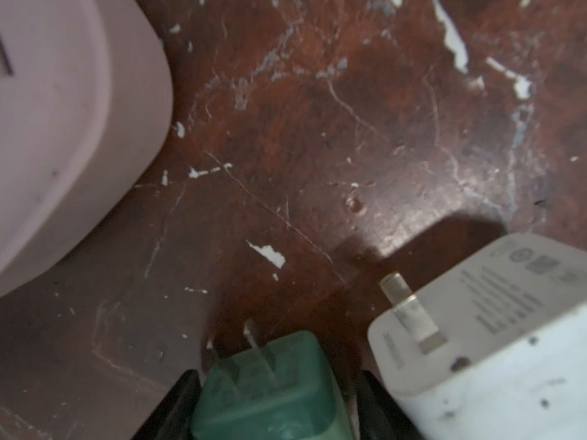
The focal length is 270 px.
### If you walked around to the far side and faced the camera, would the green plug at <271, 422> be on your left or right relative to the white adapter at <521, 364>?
right

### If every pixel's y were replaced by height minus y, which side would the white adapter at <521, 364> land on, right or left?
right

